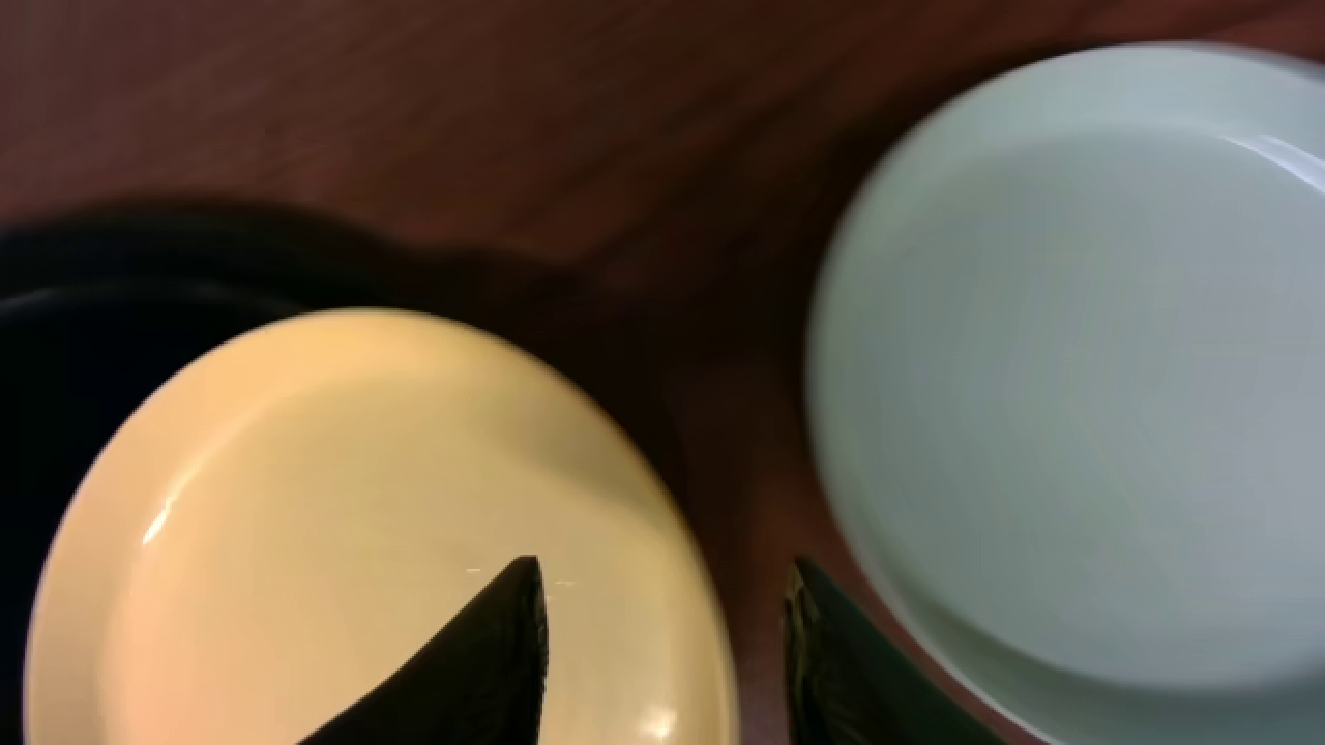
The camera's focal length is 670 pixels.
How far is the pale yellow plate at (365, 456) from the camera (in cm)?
19.1
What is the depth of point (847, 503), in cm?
18.6
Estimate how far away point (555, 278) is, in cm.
20.9
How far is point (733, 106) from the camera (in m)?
0.214
